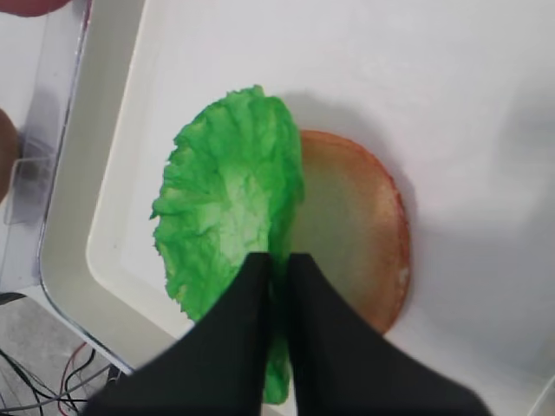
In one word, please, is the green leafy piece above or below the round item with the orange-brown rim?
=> Above
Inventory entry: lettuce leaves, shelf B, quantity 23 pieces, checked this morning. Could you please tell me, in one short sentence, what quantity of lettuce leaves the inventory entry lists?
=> The entry lists 23 pieces.
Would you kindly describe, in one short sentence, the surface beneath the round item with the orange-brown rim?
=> It is a plain, whitish surface with a raised edge, like a tray.
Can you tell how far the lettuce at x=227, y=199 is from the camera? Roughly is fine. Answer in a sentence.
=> The lettuce at x=227, y=199 sits about 14 centimeters away.
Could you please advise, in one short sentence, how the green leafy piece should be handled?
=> Please grip it lightly so that its thin, ruffled edge isn't torn or crushed.
